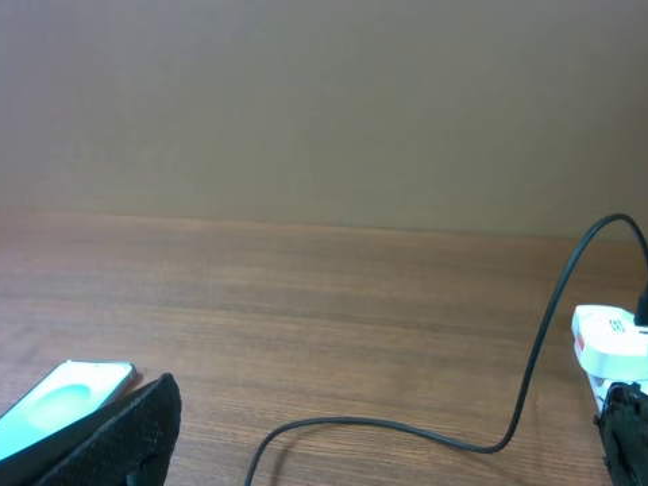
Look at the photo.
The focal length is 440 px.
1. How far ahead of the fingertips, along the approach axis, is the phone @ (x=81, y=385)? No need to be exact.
0.19 meters
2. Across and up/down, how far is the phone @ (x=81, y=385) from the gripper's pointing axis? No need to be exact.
Left: 0.25 meters; down: 0.18 meters
